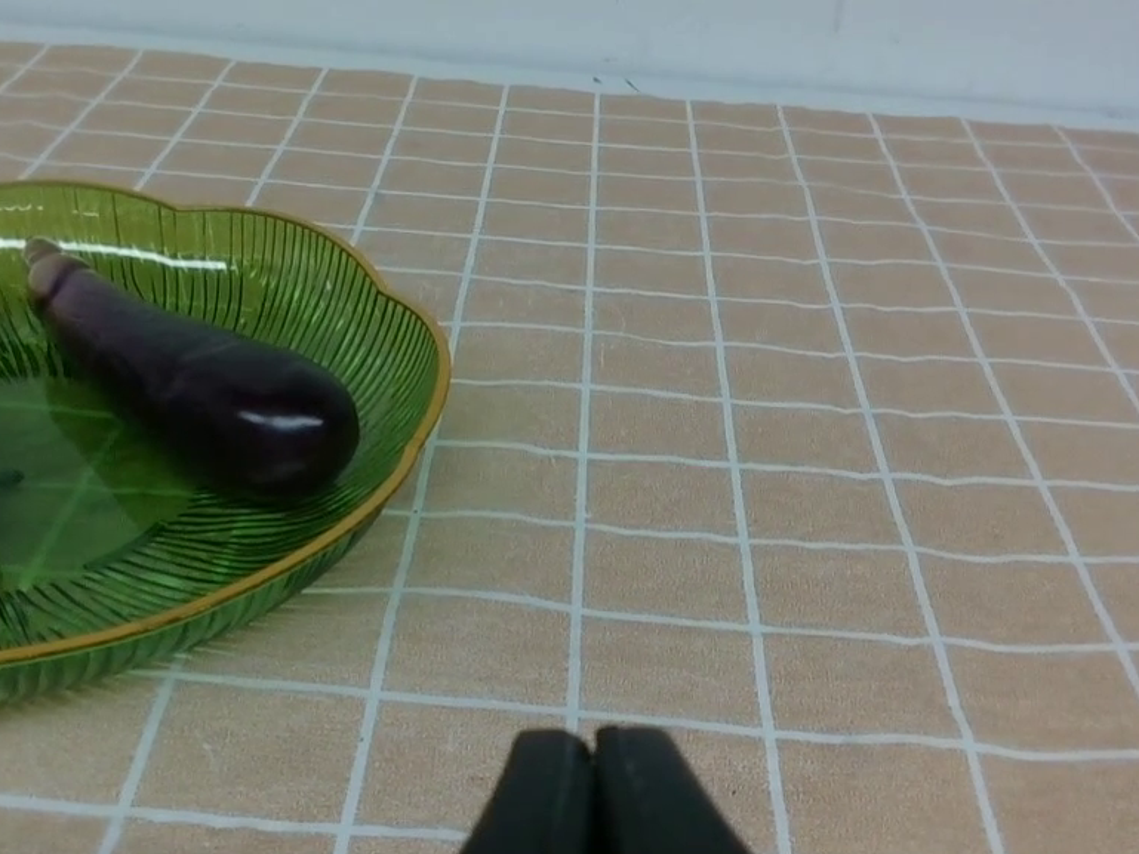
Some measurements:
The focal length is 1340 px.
narrower than 1.6 centimeters, the eggplant at pixel <233, 400>? Nope.
